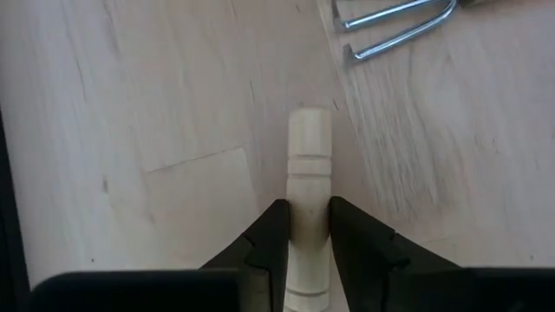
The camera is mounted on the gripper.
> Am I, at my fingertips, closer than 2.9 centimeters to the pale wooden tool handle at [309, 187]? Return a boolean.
true
